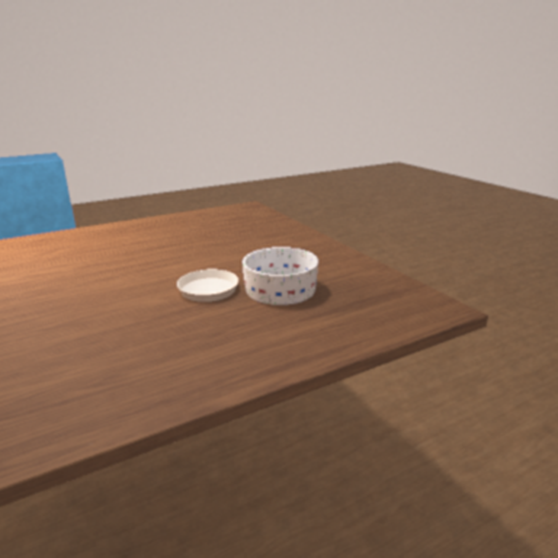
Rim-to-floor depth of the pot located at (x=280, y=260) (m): 0.069
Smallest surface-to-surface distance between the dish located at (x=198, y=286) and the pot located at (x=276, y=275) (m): 0.017
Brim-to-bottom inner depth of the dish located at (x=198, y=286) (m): 0.020
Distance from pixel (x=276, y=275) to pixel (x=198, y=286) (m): 0.228
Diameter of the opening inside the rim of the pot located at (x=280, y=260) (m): 0.167
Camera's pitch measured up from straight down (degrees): 66
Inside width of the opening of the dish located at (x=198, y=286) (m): 0.140
